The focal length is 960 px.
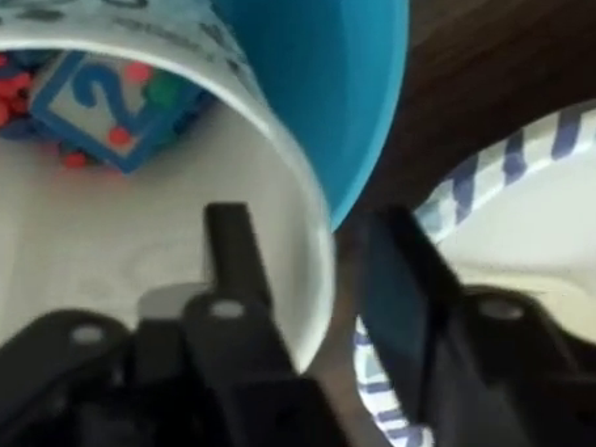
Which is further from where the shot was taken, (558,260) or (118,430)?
(558,260)

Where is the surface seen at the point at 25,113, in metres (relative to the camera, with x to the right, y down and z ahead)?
(-0.068, -0.027, 0.232)

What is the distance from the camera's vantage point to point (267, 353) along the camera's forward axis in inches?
4.68

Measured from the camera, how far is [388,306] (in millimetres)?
160

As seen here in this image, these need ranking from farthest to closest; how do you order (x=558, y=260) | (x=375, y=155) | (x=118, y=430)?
1. (x=558, y=260)
2. (x=375, y=155)
3. (x=118, y=430)

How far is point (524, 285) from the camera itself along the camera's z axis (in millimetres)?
323

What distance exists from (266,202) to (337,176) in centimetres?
3.4

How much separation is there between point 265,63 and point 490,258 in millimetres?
113

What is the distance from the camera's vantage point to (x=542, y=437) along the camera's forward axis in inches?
4.01

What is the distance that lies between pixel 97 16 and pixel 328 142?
8.6 cm

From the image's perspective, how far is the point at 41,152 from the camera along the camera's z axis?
0.240 meters

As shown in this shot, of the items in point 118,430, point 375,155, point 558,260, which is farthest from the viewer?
point 558,260

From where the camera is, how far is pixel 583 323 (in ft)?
1.067

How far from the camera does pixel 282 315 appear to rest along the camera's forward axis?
0.550ft

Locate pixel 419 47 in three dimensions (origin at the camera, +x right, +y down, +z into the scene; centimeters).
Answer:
(3.3, -4.9, 27.2)

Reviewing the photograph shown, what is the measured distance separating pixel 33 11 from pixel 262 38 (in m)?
0.103

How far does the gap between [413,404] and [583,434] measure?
48mm

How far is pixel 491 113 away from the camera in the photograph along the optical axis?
287 mm

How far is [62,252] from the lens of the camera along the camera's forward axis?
0.216m

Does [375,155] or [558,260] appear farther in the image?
[558,260]

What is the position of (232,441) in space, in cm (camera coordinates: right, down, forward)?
(-0.7, 2.1, 9.6)
